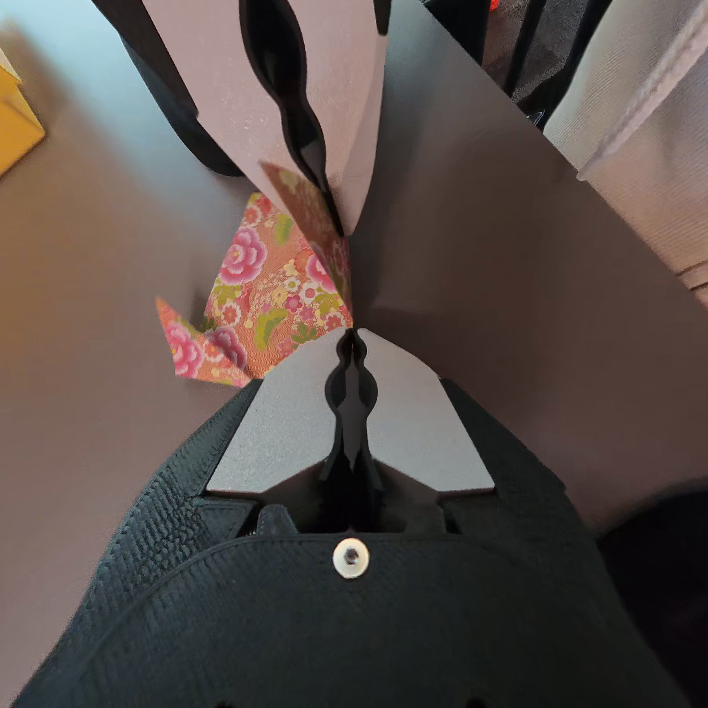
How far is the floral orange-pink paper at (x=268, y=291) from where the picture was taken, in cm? 15.8 centimeters
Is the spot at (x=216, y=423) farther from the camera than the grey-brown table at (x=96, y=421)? no
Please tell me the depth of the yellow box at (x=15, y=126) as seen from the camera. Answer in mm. 194 millimeters
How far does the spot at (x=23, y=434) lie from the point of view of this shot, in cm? 17.6 centimeters
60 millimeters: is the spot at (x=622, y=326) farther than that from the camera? yes
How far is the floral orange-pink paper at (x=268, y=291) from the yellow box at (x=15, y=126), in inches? 8.4 inches
